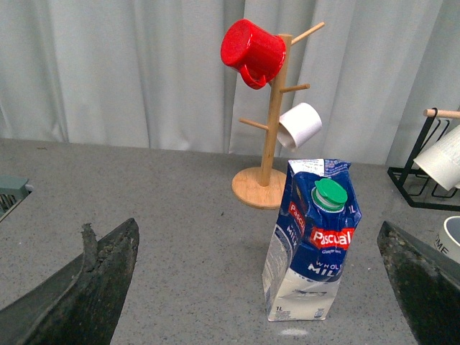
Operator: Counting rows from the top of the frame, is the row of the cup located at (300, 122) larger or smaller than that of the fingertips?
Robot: The row number is smaller for the cup located at (300, 122).
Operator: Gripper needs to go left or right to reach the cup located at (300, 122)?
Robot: The answer is right.
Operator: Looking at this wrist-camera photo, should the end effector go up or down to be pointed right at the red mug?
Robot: It's up.
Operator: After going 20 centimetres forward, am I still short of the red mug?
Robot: yes
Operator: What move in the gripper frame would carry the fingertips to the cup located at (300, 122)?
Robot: Go 11.7 centimetres right, 10.4 centimetres down and 40.8 centimetres forward.
